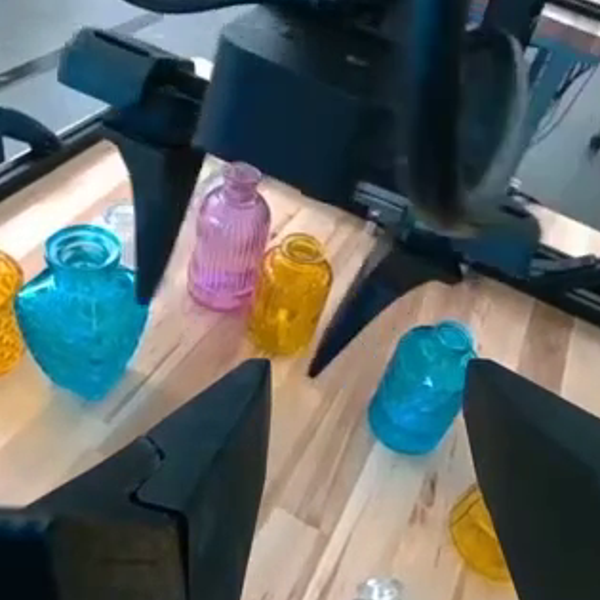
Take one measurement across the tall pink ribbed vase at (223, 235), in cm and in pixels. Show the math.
Actual span ≈ 5.6 cm
Edges: (197, 231), (264, 242)
Span in the image = √((264 - 197)² + (242 - 231)²) = 68 px
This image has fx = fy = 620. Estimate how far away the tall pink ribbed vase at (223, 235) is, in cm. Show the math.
Distance from the camera = focal length × actual span / span in the image = 620 × 5.6 / 68 = 51.1 cm
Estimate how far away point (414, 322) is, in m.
0.593
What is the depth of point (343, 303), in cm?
25.2
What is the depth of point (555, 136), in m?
2.990
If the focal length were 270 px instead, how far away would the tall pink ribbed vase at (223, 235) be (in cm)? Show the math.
Distance from the camera = focal length × actual span / span in the image = 270 × 5.6 / 68 = 22.2 cm
